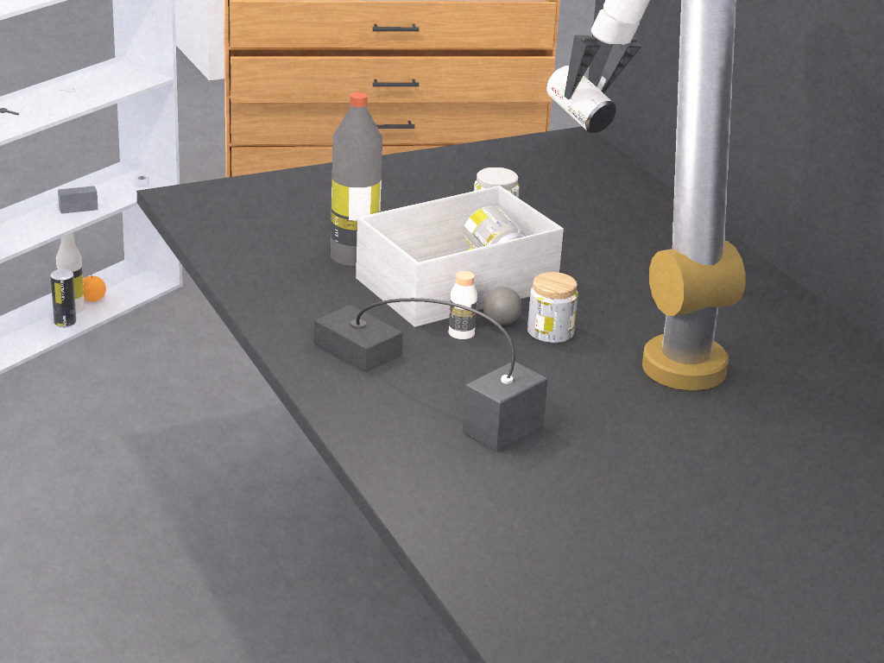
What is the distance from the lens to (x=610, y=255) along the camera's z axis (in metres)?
3.18

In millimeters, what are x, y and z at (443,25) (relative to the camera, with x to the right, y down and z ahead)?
(3, -774, 4335)

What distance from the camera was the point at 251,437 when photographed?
3.72m

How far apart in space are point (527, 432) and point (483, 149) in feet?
3.59

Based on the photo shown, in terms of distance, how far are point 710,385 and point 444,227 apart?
2.008ft

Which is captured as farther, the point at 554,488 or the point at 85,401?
the point at 85,401

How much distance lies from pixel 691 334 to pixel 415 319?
47.3 cm

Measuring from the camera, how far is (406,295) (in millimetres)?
2910

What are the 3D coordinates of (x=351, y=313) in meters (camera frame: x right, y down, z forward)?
(-0.150, -0.029, 2.845)

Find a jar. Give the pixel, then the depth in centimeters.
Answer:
[552, 307], 284.4 centimeters

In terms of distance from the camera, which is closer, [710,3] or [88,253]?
[710,3]

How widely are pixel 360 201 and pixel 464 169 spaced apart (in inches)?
19.94

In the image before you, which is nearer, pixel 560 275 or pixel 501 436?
pixel 501 436

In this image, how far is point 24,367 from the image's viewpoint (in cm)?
393.0

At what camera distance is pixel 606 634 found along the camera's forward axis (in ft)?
7.30

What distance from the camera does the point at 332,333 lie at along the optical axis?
9.182 ft

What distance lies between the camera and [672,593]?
7.568ft

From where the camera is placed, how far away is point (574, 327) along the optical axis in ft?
9.51
